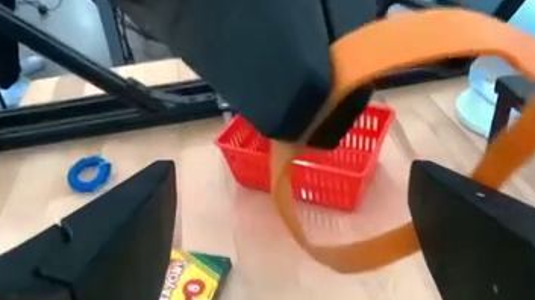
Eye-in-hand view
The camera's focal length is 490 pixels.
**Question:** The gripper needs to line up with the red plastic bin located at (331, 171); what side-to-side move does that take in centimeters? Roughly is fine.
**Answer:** Right 6 cm.

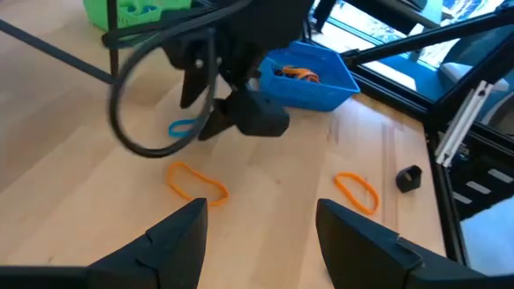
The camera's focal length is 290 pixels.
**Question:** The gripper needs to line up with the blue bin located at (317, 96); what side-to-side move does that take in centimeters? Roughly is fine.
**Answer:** Right 11 cm.

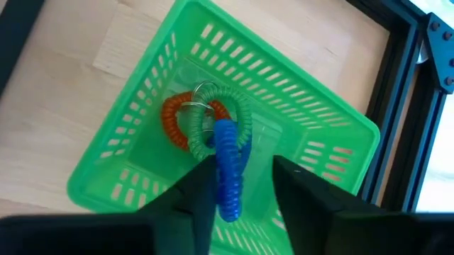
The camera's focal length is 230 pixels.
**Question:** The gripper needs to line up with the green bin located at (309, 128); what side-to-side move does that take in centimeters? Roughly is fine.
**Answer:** Right 6 cm.

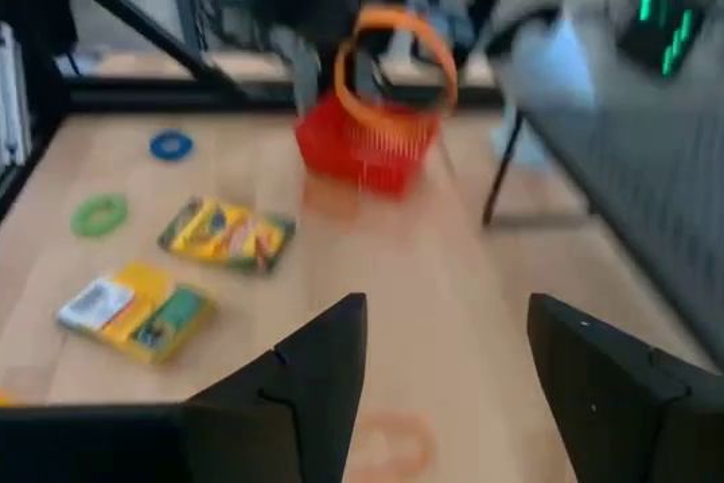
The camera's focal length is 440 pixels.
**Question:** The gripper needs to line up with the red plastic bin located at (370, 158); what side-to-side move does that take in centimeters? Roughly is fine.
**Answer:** Left 6 cm.

